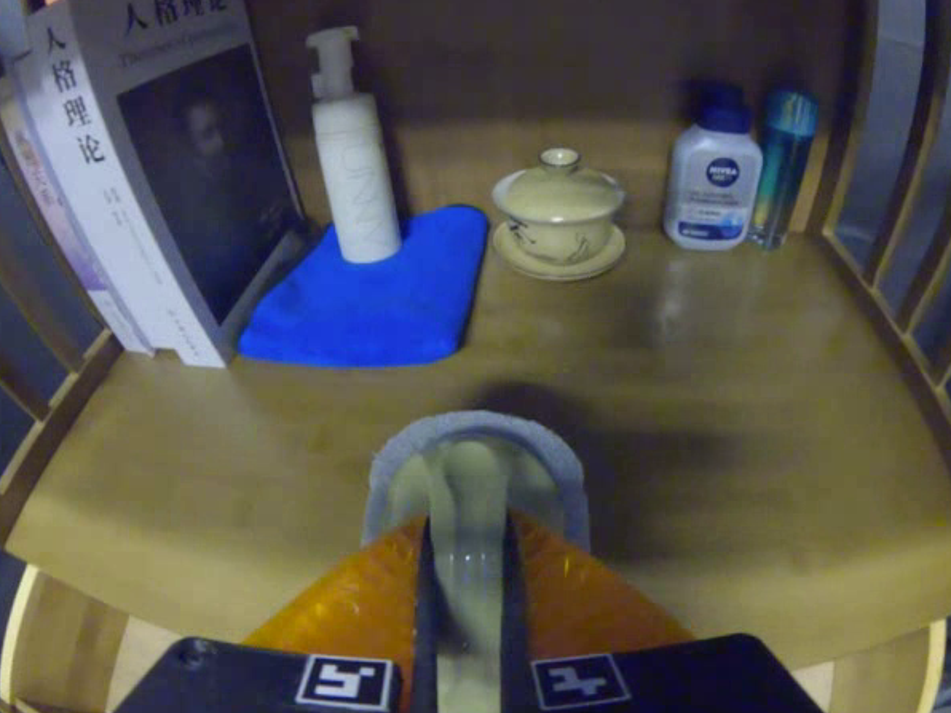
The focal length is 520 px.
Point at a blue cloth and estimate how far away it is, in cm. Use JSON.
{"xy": [351, 315], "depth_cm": 29.0}
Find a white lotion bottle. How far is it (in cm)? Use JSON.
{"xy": [343, 112], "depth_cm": 28.7}
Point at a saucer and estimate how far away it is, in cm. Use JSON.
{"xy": [514, 256], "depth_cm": 33.0}
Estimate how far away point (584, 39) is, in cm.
27.8
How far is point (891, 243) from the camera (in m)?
0.24
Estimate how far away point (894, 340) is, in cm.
24.1
